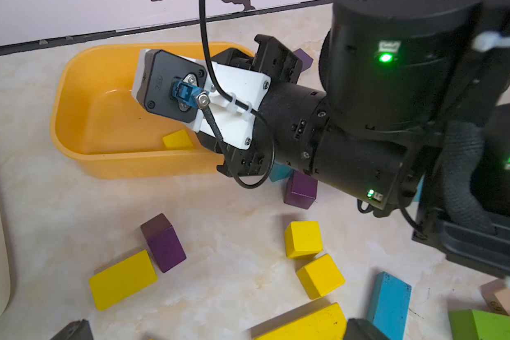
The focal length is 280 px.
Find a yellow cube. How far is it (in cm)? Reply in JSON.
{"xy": [320, 278], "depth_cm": 26.9}
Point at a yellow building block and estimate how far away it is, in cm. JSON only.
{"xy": [126, 278], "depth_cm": 27.3}
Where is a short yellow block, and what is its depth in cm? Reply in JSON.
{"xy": [175, 141], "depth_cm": 32.2}
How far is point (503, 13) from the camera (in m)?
0.09
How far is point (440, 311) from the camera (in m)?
0.29
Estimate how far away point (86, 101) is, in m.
0.37
